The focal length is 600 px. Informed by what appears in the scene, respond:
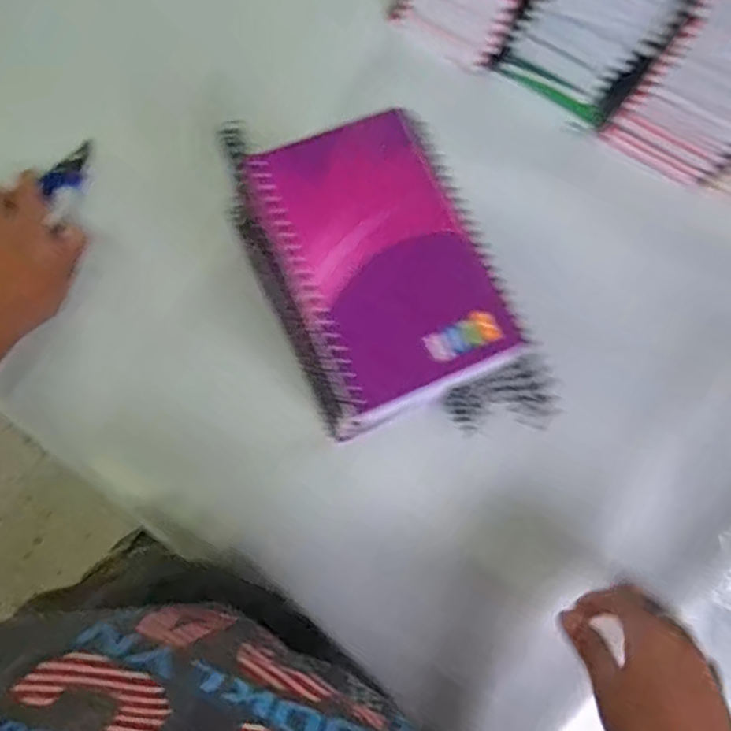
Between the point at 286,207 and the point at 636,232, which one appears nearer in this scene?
the point at 286,207

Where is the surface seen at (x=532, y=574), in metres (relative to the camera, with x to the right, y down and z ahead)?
(0.122, 0.153, 0.437)

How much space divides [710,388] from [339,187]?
1.167 ft

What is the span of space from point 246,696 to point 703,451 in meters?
0.374

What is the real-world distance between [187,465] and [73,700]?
256 millimetres

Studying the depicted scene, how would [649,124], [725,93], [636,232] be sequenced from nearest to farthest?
[725,93], [649,124], [636,232]

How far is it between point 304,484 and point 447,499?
10.9 centimetres

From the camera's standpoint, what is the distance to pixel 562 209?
0.556 m

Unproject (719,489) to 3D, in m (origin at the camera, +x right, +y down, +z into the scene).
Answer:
(0.256, 0.090, 0.432)

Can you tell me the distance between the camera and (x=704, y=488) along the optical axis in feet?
1.428

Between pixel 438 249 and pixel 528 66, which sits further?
pixel 528 66

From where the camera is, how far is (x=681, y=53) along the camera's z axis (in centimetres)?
41.2

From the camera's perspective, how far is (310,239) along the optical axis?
0.269m

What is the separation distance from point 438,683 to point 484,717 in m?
0.037

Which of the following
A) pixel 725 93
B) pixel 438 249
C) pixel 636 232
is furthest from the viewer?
pixel 636 232

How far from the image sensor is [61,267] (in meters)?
0.456

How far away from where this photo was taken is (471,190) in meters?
0.577

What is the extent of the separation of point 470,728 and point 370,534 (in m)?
0.146

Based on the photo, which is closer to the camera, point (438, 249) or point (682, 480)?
point (438, 249)

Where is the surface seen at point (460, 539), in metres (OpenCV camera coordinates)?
(0.071, 0.131, 0.449)

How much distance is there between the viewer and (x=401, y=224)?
0.274 metres

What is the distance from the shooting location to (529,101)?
0.544 m

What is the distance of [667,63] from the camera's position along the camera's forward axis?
0.426 m
